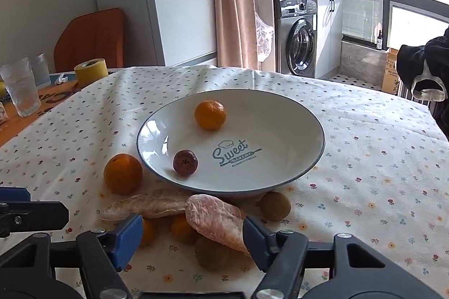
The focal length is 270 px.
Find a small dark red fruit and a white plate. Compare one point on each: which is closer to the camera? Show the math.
Small dark red fruit: pixel (185, 162), depth ≈ 27.7 cm
White plate: pixel (270, 140), depth ≈ 31.9 cm
Depths: 27.7 < 31.9
Answer: small dark red fruit
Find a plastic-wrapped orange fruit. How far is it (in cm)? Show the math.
Location: (209, 112)
Opposite edges: (194, 115), (226, 115)
Size in the image = 226 - 194 = 32 px
True size ≈ 4.1 cm
Depth = focal length × true size / size in the image = 270 × 4.1 / 32 = 34.6 cm
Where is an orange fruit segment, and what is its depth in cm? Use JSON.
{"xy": [181, 230], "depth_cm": 21.3}
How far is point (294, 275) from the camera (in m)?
0.064
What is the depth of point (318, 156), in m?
0.234
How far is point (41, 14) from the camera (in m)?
1.086
